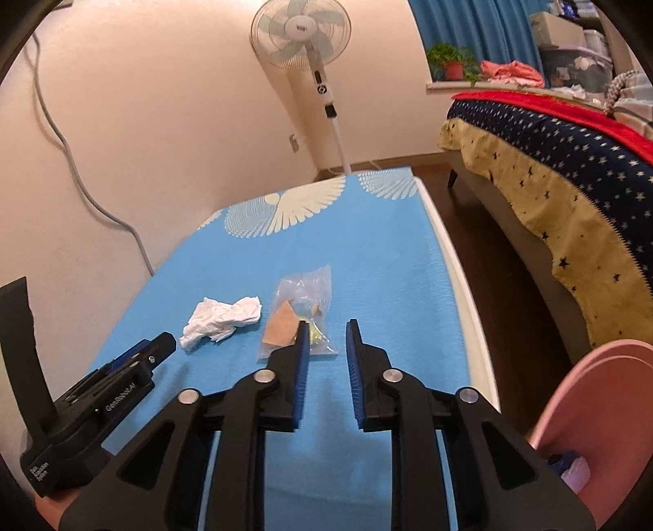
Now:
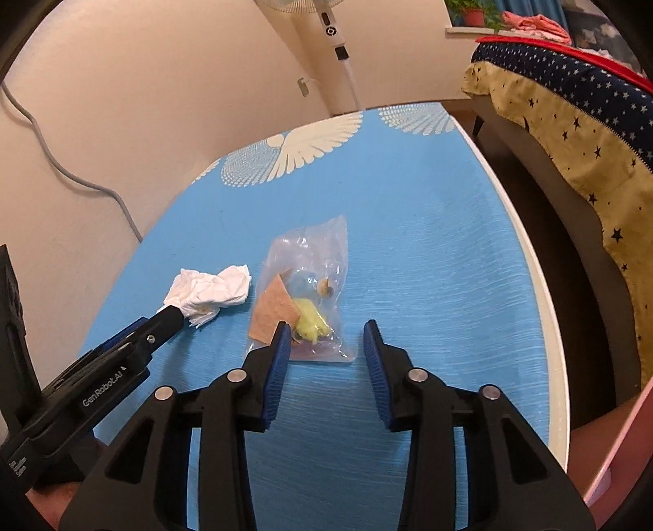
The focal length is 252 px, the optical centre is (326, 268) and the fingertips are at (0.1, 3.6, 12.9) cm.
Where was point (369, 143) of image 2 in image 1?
[350, 205]
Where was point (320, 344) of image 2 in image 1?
[312, 346]
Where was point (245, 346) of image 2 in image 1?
[257, 354]
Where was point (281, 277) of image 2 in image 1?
[288, 302]
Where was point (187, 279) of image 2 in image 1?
[209, 305]
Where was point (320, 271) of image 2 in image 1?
[313, 299]
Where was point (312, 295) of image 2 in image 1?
[307, 315]
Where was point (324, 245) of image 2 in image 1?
[315, 284]
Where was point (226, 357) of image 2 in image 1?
[241, 365]
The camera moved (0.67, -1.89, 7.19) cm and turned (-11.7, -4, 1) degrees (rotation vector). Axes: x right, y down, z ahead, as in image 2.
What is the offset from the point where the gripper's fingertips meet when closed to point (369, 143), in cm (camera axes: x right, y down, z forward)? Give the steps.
In image 1: (350, 205)
Lens distortion: too large to triangulate
Depth ~ 27.1 cm
Right of the camera ~ 5.2 cm
Down from the camera ~ -15.0 cm
Offset = (right, down, depth) - fingertips = (5.2, -15.0, 27.1) - (0.1, 3.6, 12.9) = (5.1, -18.6, 14.2) cm
Would the fingertips close on that exact spot? no
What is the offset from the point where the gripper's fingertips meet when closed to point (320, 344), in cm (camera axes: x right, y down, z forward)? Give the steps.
In image 1: (312, 346)
Lens distortion: small
Without the rotation = (312, 346) rotated by (11.7, 4, -1) degrees = (331, 292)
Parallax in y = 292 - 344 = -52 px
Pixels from centre = 292 - 268 = 24 px
Depth = (focal length * move down - pixels from centre * move ahead) / parallax = (252 * (-1.89) - 24 * 7.19) / (-52) = (-476.28 - 172.56) / (-52) = -648.84 / (-52) = 12.5 cm
Right of the camera = (x - centre x) * depth / focal length = (320 - 326) * 12.5 / 252 = -0.3 cm
Down from the camera = (y - centre y) * depth / focal length = (344 - 268) * 12.5 / 252 = 3.8 cm
Offset = (right, down, depth) - fingertips = (-0.3, 3.8, 12.5) - (0.1, 3.6, 12.9) = (-0.4, 0.2, -0.4) cm
Would the fingertips close on that exact spot? yes
